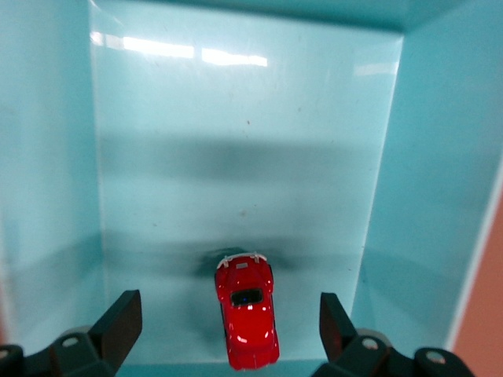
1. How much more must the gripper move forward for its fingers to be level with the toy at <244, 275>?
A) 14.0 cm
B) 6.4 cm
B
